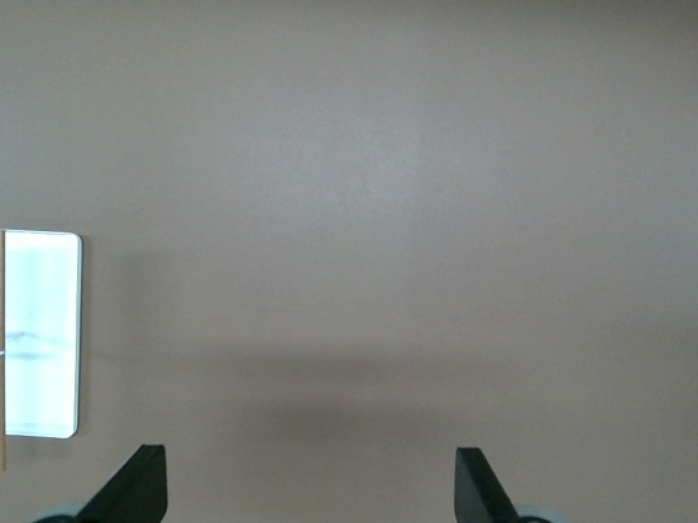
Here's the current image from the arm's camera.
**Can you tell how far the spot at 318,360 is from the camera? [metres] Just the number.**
0.559

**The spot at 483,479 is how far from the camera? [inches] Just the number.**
5.0

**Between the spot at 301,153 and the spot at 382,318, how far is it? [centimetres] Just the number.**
20.7

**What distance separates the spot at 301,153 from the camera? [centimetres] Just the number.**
54.8

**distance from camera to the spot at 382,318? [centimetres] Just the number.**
55.6

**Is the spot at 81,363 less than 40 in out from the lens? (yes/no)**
Yes.

